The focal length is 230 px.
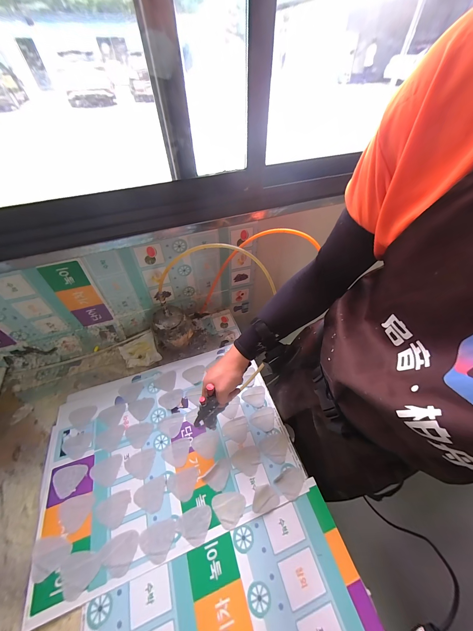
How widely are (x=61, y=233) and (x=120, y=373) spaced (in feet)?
1.257

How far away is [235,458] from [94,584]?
30.6 cm

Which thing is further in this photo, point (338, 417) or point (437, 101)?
point (338, 417)

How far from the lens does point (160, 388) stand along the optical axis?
0.617 metres

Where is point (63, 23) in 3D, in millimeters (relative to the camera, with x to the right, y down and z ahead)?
(-1022, -1727, 1332)

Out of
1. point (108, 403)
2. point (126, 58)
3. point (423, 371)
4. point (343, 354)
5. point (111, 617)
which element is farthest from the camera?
point (126, 58)

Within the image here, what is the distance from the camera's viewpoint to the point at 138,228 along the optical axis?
0.514 m

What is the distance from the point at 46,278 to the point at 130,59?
75.99 inches

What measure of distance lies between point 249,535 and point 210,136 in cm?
157.7

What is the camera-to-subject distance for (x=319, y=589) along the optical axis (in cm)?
39.7

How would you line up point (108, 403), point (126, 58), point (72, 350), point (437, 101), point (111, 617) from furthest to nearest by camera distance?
point (126, 58) > point (72, 350) > point (108, 403) > point (111, 617) > point (437, 101)

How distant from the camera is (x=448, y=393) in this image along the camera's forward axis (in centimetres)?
20.4

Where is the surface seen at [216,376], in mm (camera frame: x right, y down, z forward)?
(-40, 119, 436)

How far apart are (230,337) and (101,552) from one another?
53.1 cm

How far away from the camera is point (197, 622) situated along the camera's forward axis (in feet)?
1.209

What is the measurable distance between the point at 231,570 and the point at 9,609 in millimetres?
370

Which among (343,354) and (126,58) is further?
(126,58)

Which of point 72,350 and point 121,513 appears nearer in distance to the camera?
point 121,513

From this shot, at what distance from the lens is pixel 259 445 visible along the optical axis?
0.531 m

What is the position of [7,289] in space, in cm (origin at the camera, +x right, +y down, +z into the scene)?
(-51.1, -5.8, 50.1)

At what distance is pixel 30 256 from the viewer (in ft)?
1.557

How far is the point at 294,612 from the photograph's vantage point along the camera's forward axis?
38.1 centimetres

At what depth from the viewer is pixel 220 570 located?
0.407m
